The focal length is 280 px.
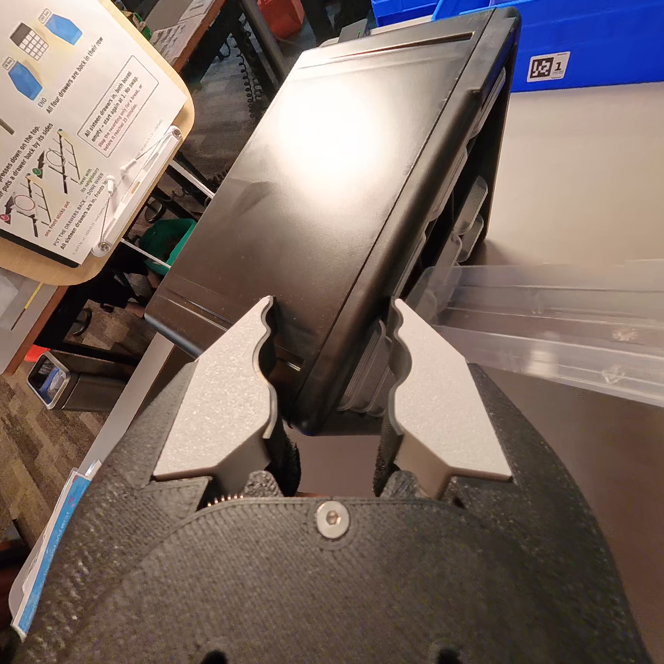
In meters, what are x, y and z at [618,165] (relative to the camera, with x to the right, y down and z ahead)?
(0.318, -0.184, 0.308)

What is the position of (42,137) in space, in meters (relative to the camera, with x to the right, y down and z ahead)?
(-0.333, -0.223, 0.320)

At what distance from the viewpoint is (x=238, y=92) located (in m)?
2.566

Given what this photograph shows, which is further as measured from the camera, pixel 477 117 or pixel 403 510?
pixel 477 117

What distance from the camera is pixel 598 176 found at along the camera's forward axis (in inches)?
12.33

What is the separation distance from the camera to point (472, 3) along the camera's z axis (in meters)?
0.411

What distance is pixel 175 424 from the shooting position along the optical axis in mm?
72

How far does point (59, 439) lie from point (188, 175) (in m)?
2.461

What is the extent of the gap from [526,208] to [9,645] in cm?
297.2

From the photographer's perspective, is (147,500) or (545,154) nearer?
(147,500)

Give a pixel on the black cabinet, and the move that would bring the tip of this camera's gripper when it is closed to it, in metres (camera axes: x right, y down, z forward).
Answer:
(323, 172), offset (-0.005, -0.082, 0.019)

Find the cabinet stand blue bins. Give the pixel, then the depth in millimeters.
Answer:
(574, 36), 314 millimeters

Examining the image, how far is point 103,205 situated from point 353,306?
1.401 ft

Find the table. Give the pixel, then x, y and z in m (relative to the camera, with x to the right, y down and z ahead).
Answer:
[592, 162], at (0.300, -0.195, 0.320)

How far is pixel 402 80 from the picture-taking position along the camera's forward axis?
0.560 feet

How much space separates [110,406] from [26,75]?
1884 mm

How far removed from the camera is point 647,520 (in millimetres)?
218

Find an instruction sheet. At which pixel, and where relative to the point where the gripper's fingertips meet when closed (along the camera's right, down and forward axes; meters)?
[72, 126], offset (-0.312, -0.231, 0.182)

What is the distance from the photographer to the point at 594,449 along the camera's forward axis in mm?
243

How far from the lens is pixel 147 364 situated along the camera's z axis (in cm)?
50.6

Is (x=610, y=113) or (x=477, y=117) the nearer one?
(x=477, y=117)
